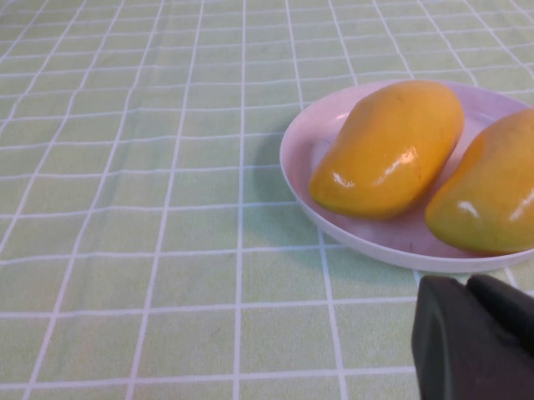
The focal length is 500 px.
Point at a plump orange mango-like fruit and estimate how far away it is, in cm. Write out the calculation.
Location: (395, 142)
Edge pixels: (345, 122), (436, 178)
Size in the image = √((436 − 345)² + (178 − 122)²) = 107 px
True size ≈ 6.3 cm
Depth = focal length × true size ÷ size in the image = 500 × 6.3 ÷ 107 = 29.4 cm
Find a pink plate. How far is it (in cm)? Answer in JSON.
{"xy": [403, 242], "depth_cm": 29.1}
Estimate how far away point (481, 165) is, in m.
0.266
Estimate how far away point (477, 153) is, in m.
0.278
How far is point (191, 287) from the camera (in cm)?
27.8
